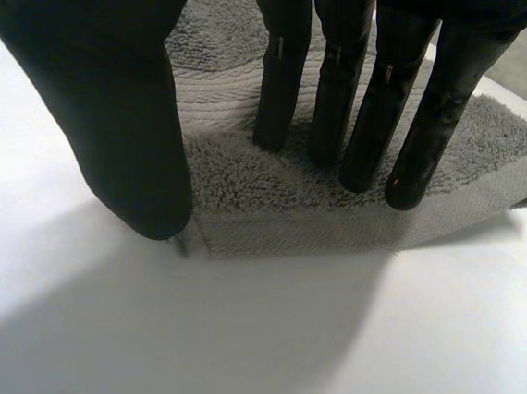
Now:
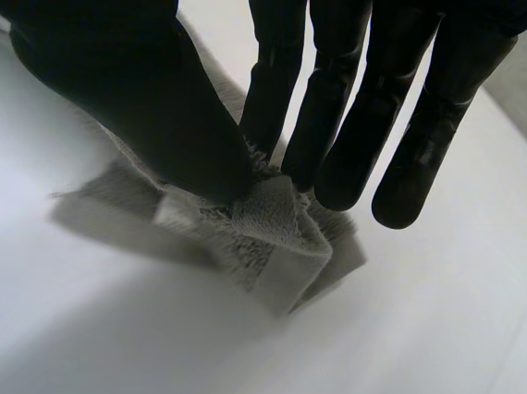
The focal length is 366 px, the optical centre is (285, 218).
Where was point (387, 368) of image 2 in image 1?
out of view
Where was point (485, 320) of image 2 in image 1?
out of view
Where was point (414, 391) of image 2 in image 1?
out of view
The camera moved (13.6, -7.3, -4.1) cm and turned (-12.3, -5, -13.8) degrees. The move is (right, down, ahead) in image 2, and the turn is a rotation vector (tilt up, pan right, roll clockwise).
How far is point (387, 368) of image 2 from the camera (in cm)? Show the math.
Same point in image 1: out of view, so can't triangulate
Depth ≈ 26.9 cm
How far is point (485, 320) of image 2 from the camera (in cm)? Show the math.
Same point in image 1: out of view, so can't triangulate
Depth ≈ 33.5 cm
